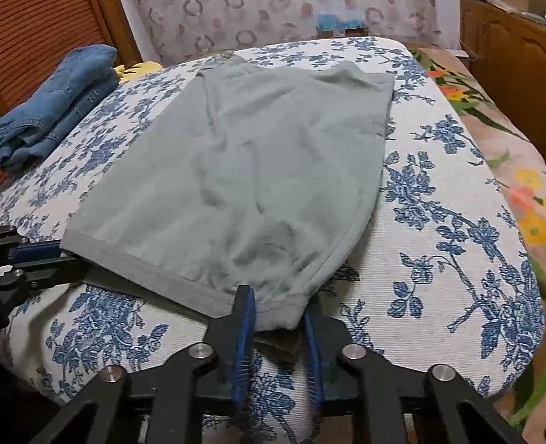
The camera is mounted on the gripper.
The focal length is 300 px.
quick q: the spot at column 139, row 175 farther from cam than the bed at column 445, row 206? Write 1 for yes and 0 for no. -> 1
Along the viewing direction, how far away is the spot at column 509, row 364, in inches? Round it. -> 4 inches
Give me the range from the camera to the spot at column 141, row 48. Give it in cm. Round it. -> 193 centimeters
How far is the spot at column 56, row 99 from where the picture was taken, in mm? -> 341 millimeters
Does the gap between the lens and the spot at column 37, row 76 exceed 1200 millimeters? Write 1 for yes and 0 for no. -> 0
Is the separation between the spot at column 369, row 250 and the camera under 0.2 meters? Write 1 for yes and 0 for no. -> 1
